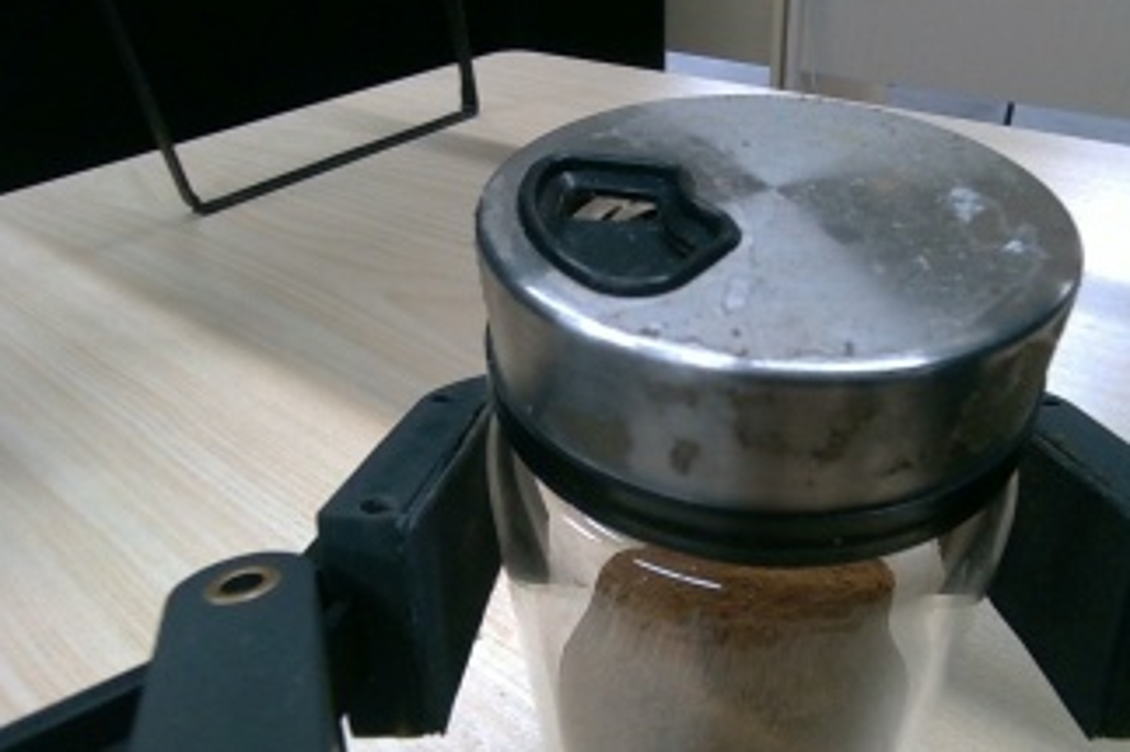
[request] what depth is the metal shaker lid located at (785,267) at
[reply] About 5.4 centimetres.
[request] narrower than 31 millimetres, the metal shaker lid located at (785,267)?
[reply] No.
